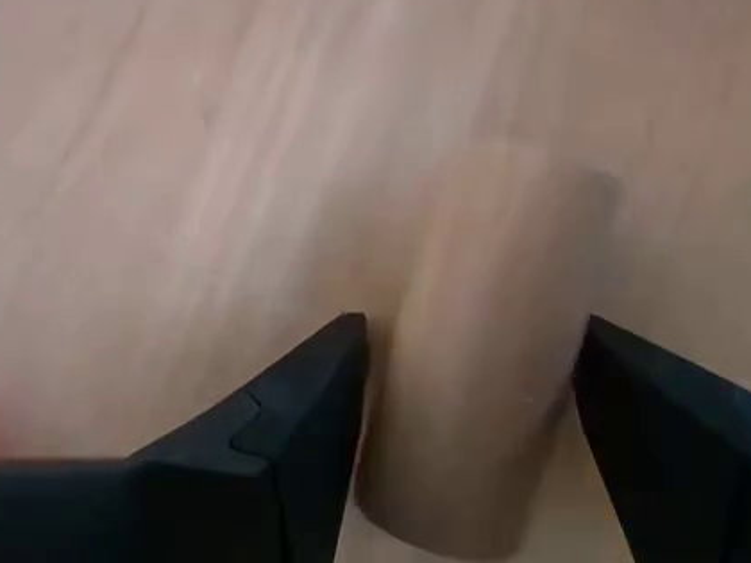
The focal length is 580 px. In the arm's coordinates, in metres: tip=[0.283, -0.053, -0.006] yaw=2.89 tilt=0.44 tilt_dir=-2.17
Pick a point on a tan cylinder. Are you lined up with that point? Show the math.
Tan cylinder: pixel (494, 242)
Spot straight below the gripper: (462, 348)
Error right in the image ≈ 0.000 m
Error up in the image ≈ 0.019 m
Image right, in the arm's axes = (cos(yaw), sin(yaw)) = (cos(2.89), sin(2.89)) = (-0.969, 0.249)
Image up, in the arm's axes = (-sin(yaw), cos(yaw)) = (-0.249, -0.969)
Move = error right · image right + error up · image up = 0.000 · (-0.969, 0.249) + 0.019 · (-0.249, -0.969) = (-0.005, -0.018) m
New position = tip + move = (0.283, -0.053) + (-0.005, -0.018) = (0.278, -0.071) m
Length of the move = √((-0.005)² + (-0.018)²) = 0.019 m
Lined up (within 0.02 m)? 0.019 < 0.02, so yes
